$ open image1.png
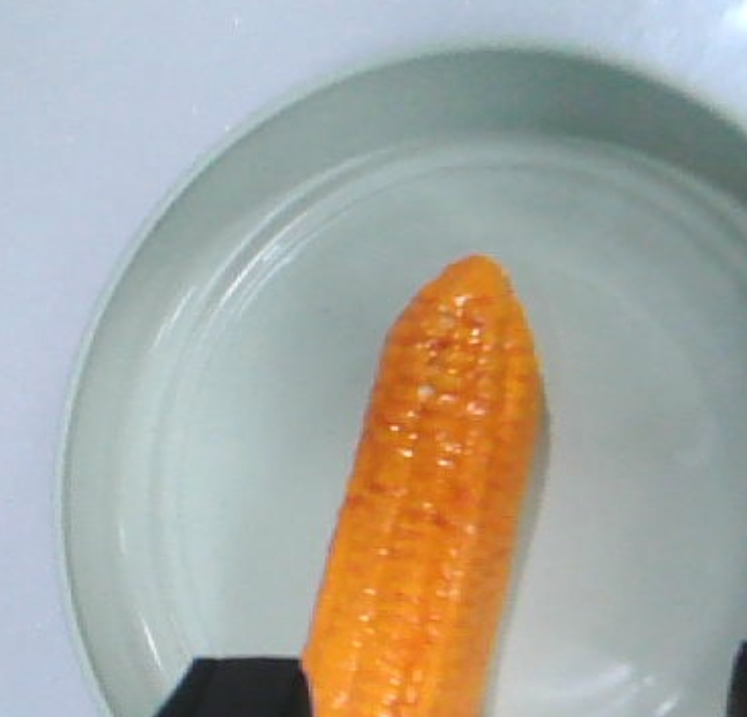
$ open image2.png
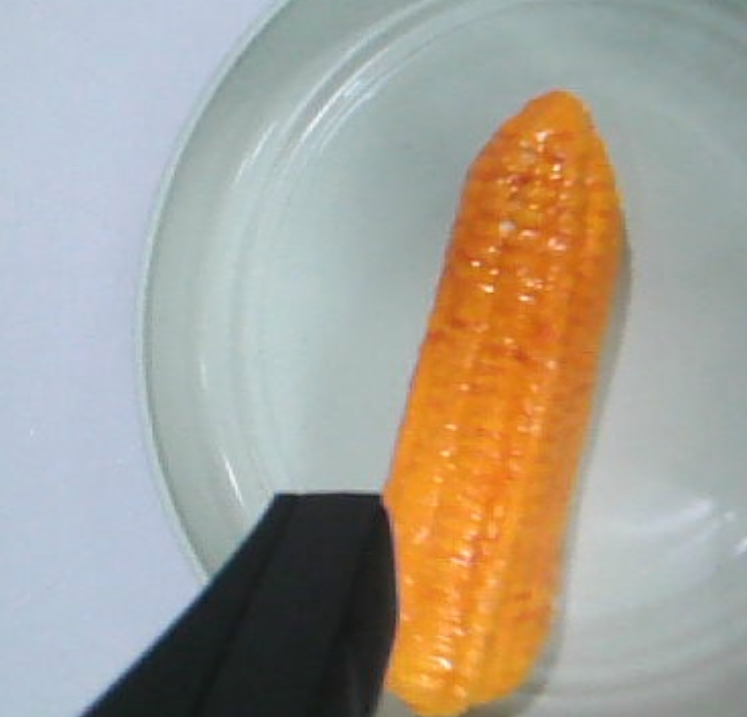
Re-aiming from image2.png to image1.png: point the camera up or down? up
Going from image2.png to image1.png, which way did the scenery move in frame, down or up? down
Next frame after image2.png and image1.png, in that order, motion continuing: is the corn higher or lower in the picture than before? lower
